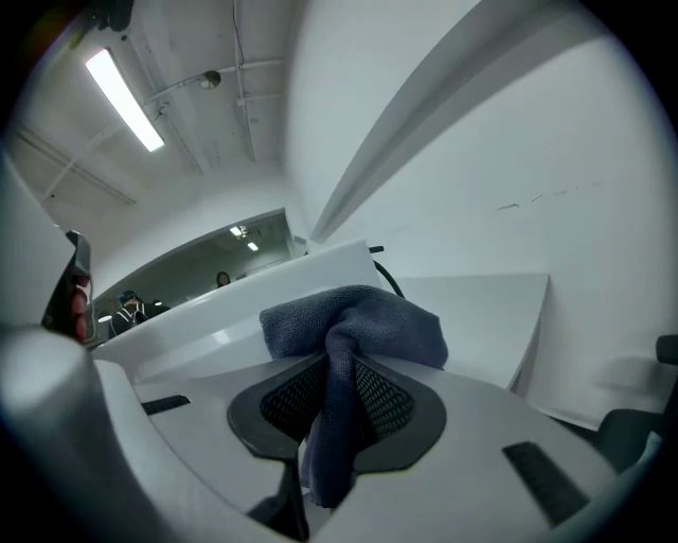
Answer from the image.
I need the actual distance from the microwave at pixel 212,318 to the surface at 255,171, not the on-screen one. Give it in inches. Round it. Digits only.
118
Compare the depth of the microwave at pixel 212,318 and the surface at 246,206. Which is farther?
surface at 246,206
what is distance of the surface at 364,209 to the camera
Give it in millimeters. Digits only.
1114
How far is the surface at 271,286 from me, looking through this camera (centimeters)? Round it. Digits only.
13
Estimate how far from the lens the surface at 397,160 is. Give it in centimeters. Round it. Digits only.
68
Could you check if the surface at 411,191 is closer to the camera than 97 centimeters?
Yes
